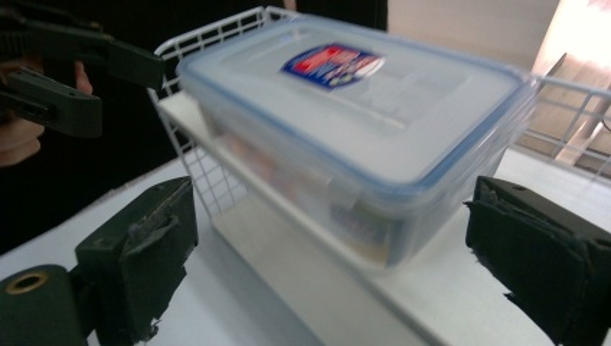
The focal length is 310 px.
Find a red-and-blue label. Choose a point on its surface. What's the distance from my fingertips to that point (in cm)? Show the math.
Where the fingertips would meet: at (329, 191), depth ≈ 11.2 cm
Red-and-blue label: at (333, 65), depth ≈ 19.9 cm
Ahead = object depth − fingertip depth = 19.9 − 11.2 = 8.7 cm
Right of the fingertips ≈ 0.9 cm
Down from the fingertips ≈ -7.5 cm
Distance = √(ahead² + right² + down²) = √(8.7² + 0.9² + (-7.5)²) = 11.5 cm
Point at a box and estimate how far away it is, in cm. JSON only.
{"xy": [368, 117], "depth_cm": 15.6}
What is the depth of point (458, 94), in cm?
16.3
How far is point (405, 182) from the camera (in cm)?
12.3
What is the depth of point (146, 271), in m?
0.068
